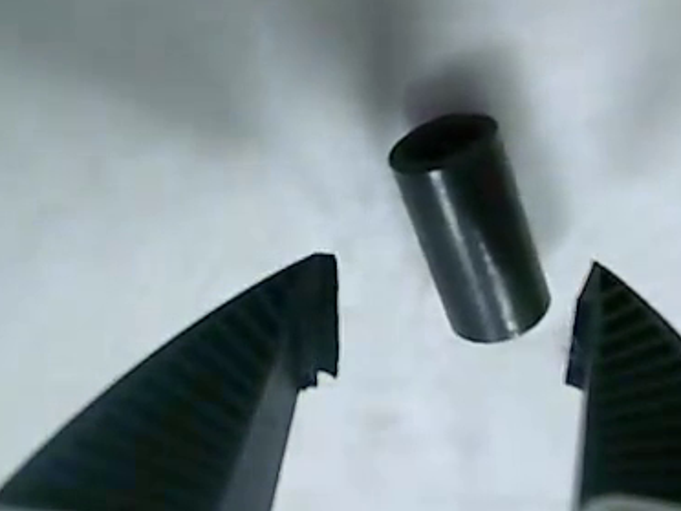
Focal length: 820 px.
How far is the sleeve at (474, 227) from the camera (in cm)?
13.1
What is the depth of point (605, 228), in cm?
14.1
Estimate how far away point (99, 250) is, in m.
0.146
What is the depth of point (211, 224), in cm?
14.3
